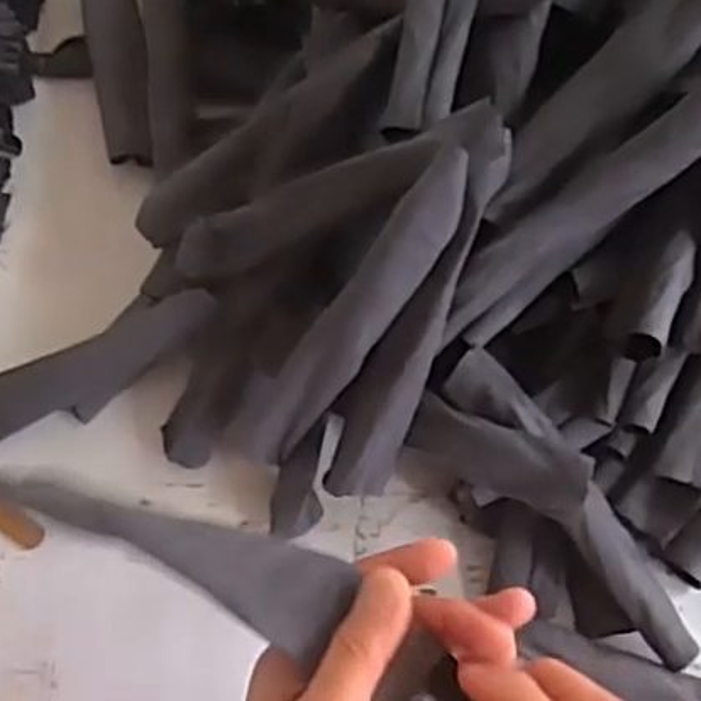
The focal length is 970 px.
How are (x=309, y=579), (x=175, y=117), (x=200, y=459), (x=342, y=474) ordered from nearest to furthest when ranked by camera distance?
1. (x=309, y=579)
2. (x=342, y=474)
3. (x=200, y=459)
4. (x=175, y=117)

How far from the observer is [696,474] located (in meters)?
0.49

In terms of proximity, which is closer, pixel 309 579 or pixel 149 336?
pixel 309 579

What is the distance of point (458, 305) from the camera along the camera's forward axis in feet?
1.57

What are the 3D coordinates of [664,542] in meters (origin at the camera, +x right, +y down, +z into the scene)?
(0.164, 0.102, 0.502)

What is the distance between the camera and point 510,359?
20.68 inches

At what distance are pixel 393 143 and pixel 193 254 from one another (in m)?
0.12

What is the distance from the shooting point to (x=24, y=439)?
54.1 centimetres

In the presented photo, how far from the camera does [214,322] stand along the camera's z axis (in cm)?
52.6

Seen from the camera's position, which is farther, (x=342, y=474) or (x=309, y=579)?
(x=342, y=474)

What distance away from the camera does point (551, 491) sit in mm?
460

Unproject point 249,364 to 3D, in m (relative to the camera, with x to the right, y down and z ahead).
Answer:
(-0.055, 0.010, 0.530)

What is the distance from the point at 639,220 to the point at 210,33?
0.31m

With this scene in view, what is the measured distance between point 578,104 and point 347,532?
0.800ft

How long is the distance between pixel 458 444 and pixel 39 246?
0.30 m

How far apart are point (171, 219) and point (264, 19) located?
6.84 inches

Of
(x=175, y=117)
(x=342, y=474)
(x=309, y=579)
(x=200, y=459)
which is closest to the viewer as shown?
(x=309, y=579)

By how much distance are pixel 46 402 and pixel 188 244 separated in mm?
127

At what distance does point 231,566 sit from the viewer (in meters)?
0.35

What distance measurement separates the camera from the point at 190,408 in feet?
1.75

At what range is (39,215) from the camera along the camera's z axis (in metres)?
0.62

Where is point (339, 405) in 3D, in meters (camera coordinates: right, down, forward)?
(-0.006, 0.030, 0.504)

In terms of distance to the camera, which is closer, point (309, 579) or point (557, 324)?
point (309, 579)
